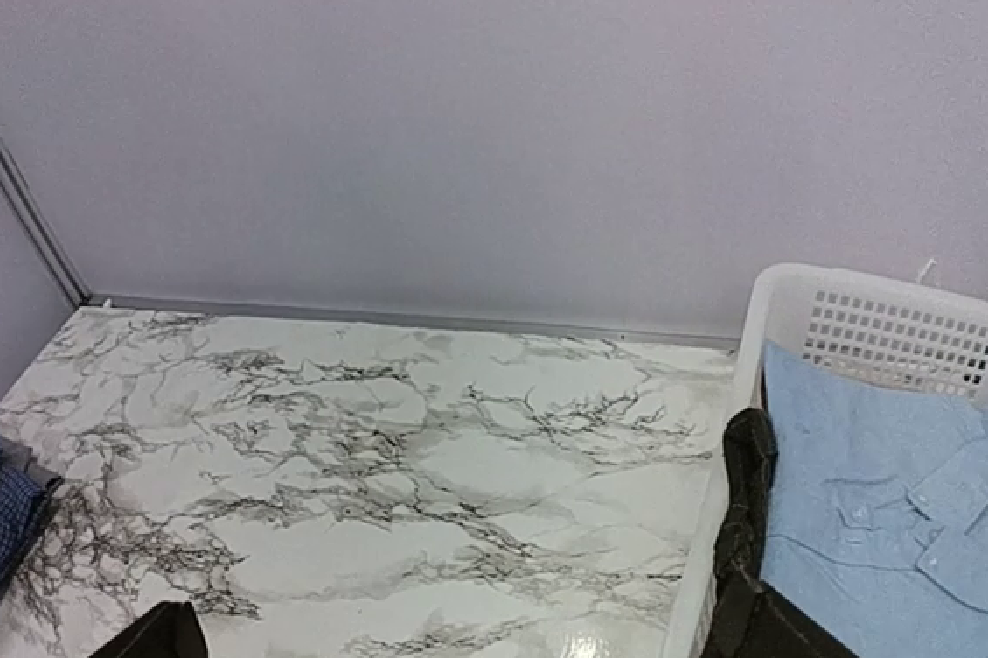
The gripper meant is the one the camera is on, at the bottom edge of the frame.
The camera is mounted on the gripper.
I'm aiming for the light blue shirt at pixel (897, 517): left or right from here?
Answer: right
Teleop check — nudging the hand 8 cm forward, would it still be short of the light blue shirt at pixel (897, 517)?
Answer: yes
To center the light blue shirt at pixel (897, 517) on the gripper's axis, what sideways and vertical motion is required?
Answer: 28.0 cm to the right, 13.9 cm down
